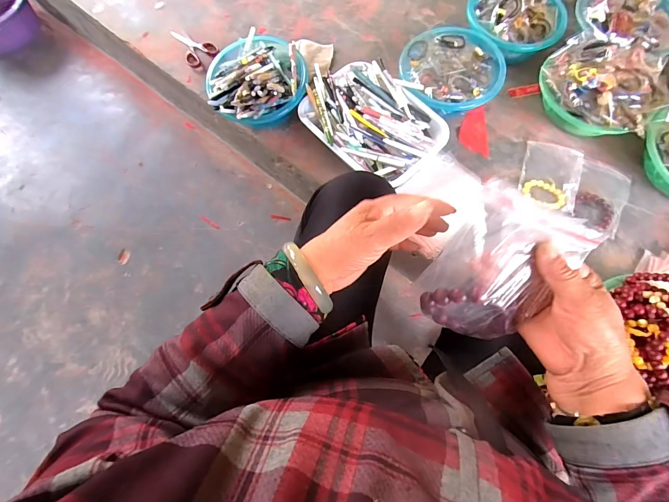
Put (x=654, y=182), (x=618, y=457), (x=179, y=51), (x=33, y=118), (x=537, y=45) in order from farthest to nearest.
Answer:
(x=33, y=118)
(x=179, y=51)
(x=537, y=45)
(x=654, y=182)
(x=618, y=457)

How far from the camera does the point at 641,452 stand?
23.0 centimetres

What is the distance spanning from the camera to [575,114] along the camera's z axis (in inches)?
27.38

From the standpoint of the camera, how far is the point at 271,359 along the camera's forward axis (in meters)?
0.279

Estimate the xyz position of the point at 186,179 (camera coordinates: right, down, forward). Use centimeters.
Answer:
(-42.5, -20.6, 94.8)

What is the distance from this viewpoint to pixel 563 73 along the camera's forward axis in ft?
2.285

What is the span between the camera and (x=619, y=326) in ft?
0.825

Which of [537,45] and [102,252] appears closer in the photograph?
[537,45]

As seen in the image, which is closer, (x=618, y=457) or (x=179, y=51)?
(x=618, y=457)

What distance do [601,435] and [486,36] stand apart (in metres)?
0.809

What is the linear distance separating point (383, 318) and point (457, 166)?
1.261 feet

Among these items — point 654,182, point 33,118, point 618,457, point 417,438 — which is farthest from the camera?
point 33,118

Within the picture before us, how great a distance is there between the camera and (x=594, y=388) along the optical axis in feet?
0.851

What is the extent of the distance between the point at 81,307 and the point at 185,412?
30.04 inches

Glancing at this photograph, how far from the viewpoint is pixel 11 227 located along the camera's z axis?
33.72 inches

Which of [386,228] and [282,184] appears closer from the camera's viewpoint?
[386,228]

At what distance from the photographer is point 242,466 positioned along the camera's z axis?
0.182 m

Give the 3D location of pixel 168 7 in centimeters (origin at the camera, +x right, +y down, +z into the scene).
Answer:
(-45.8, -67.1, 91.0)

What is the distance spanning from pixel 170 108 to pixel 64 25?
0.556 m

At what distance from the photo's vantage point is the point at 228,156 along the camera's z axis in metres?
0.964

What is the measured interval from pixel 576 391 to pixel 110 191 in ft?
3.540

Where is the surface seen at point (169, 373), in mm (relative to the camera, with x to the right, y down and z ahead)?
(-133, 99, 265)

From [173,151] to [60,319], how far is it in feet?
1.732
